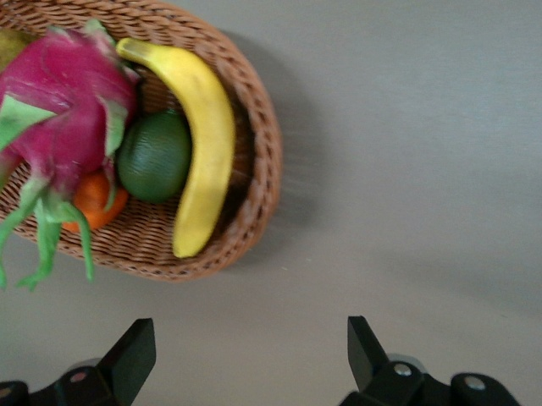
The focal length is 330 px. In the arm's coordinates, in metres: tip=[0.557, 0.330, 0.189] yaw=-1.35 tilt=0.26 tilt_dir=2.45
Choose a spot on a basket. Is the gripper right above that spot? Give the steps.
Basket: pixel (264, 169)
Going straight down, the gripper lands at: (298, 212)
Gap right in the image ≈ -0.019 m
Gap up in the image ≈ 0.057 m
Image right, in the arm's axes = (cos(yaw), sin(yaw)) = (cos(-1.35), sin(-1.35)) = (0.219, -0.976)
Image up, in the arm's axes = (-sin(yaw), cos(yaw)) = (0.976, 0.219)
Move = gap right * image right + gap up * image up = -0.019 * (0.219, -0.976) + 0.057 * (0.976, 0.219) = (0.051, 0.031) m
Target = tip + move = (0.557, 0.330) + (0.051, 0.031) = (0.608, 0.361) m
Distance to move = sqrt(0.051^2 + 0.031^2) = 0.060 m
Lined up (within 0.02 m)? 0.060 >= 0.02, so no
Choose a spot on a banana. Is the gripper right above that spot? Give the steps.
Banana: pixel (207, 144)
Going straight down, the gripper lands at: (298, 212)
Gap right in the image ≈ -0.070 m
Gap up in the image ≈ 0.076 m
Image right, in the arm's axes = (cos(yaw), sin(yaw)) = (cos(-1.35), sin(-1.35)) = (0.219, -0.976)
Image up, in the arm's axes = (-sin(yaw), cos(yaw)) = (0.976, 0.219)
Move = gap right * image right + gap up * image up = -0.070 * (0.219, -0.976) + 0.076 * (0.976, 0.219) = (0.059, 0.085) m
Target = tip + move = (0.557, 0.330) + (0.059, 0.085) = (0.616, 0.415) m
Distance to move = sqrt(0.059^2 + 0.085^2) = 0.103 m
Lined up (within 0.02 m)? 0.103 >= 0.02, so no
